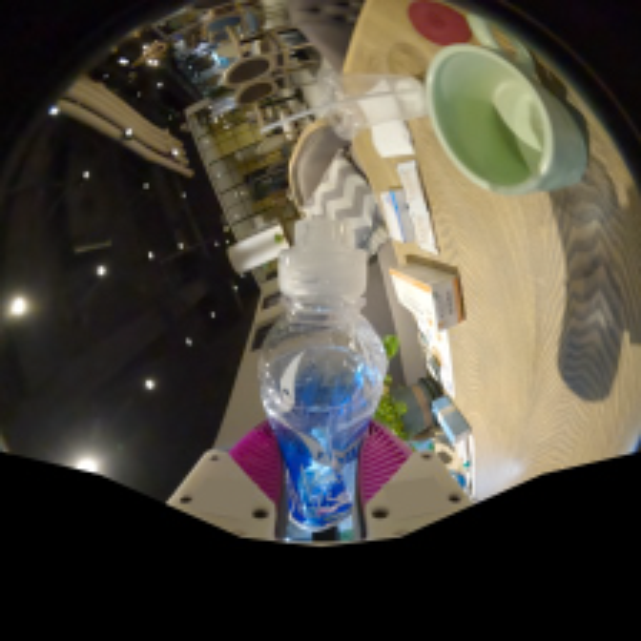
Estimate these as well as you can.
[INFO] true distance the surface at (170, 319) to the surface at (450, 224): 3.84 m
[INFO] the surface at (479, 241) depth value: 0.24 m
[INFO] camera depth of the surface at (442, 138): 0.12 m
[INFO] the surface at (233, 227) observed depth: 5.95 m
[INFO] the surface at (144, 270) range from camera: 2.87 m
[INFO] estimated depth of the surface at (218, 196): 5.41 m
